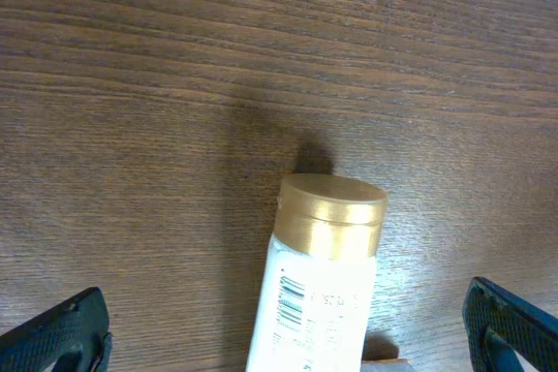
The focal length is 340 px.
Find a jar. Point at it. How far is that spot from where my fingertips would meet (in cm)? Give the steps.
Where the fingertips would meet: pixel (275, 305), depth: about 9.5 cm
Jar: pixel (319, 277), depth: about 13.9 cm
Forward = object depth - fingertip depth = 13.9 - 9.5 = 4.4 cm
Right of the fingertips: about 1.8 cm
Down from the fingertips: about 0.4 cm
Total distance = sqrt(forward^2 + right^2 + down^2) = sqrt(4.4^2 + 1.8^2 + 0.4^2) = 4.8 cm
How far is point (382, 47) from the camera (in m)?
0.165
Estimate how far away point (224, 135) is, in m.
0.160
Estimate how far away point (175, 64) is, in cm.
14.6
